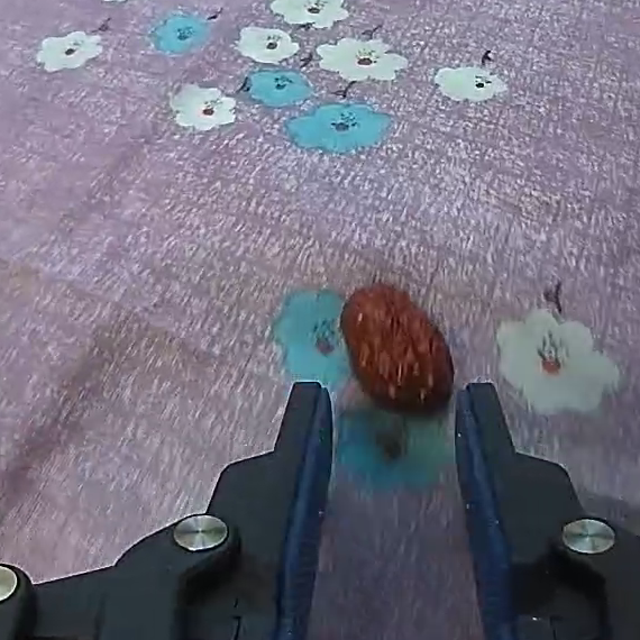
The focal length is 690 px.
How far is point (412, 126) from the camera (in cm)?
19.1
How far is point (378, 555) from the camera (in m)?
0.120
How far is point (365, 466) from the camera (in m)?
0.130
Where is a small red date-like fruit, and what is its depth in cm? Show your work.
Position in the image: (394, 347)
Opposite edges: (380, 281), (414, 415)
Size in the image = √((414 − 380)² + (415 − 281)²) = 138 px
Actual size ≈ 2.9 cm
Distance = focal length × actual size / size in the image = 690 × 2.9 / 138 = 14.5 cm
